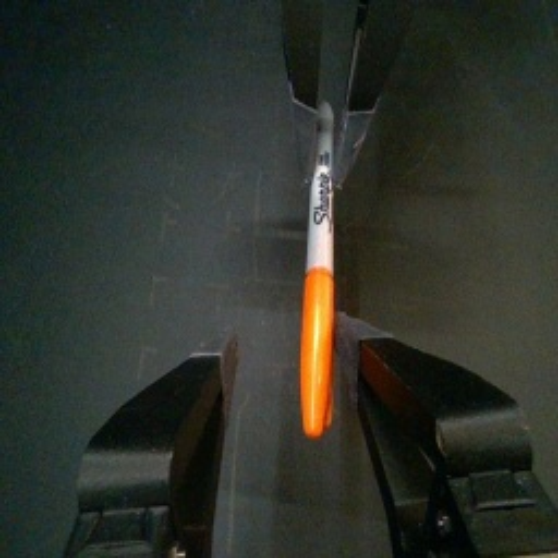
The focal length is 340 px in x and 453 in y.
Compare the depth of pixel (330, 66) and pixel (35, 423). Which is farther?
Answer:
pixel (330, 66)
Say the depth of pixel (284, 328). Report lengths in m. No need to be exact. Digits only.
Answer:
0.24
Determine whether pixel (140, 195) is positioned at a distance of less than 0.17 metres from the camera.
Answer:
no
